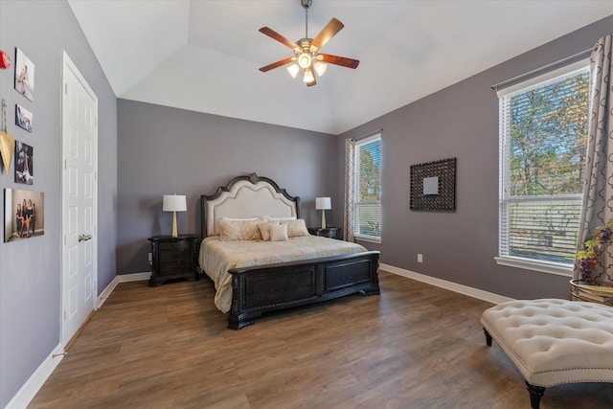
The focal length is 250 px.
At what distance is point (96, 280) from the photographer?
9.68ft

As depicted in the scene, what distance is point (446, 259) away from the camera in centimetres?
374

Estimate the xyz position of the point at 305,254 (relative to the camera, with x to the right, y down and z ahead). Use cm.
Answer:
(-2, 60, 308)

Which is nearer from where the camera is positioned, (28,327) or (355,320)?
(28,327)

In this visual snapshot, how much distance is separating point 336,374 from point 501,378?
116cm

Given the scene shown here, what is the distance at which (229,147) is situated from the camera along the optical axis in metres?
4.88

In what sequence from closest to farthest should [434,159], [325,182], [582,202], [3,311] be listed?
[3,311]
[582,202]
[434,159]
[325,182]

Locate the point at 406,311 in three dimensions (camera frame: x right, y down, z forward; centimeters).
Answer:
(115, 124, 292)

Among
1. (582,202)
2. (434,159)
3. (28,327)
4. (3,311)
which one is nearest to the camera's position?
(3,311)

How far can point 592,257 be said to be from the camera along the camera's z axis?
2256 millimetres

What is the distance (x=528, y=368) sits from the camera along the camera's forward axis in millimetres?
1474

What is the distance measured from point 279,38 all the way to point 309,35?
1310 mm

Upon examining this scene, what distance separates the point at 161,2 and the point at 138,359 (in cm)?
353

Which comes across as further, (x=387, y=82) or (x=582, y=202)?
(x=387, y=82)

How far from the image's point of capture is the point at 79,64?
2.41m

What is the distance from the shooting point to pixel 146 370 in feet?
6.15

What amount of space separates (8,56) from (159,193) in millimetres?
3151

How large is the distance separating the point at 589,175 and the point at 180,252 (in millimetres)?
5058

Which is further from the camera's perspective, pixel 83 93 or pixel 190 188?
pixel 190 188

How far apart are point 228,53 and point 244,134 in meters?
1.40

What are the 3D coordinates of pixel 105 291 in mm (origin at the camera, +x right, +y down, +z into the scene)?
(-2673, 1161, 3377)

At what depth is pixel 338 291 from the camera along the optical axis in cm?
319

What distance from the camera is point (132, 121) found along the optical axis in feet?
13.5
